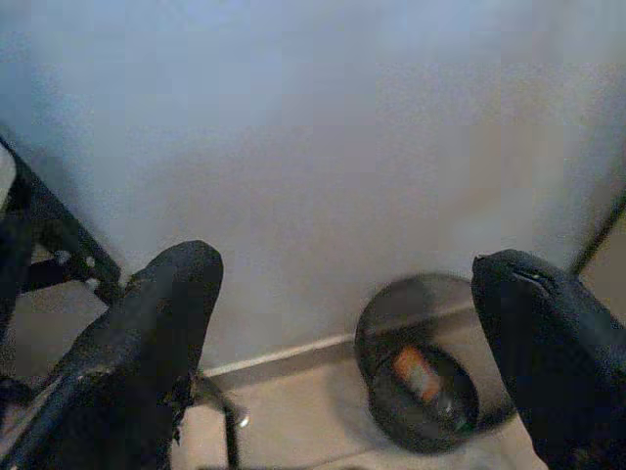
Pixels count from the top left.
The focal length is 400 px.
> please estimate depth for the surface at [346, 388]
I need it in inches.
32.0 in.
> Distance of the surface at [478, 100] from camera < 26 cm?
No.
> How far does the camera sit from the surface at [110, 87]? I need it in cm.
32.0 cm.
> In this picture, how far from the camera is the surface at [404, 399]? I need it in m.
0.775 m.
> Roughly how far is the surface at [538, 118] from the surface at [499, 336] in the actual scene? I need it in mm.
481 mm.
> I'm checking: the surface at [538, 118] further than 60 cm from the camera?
No.
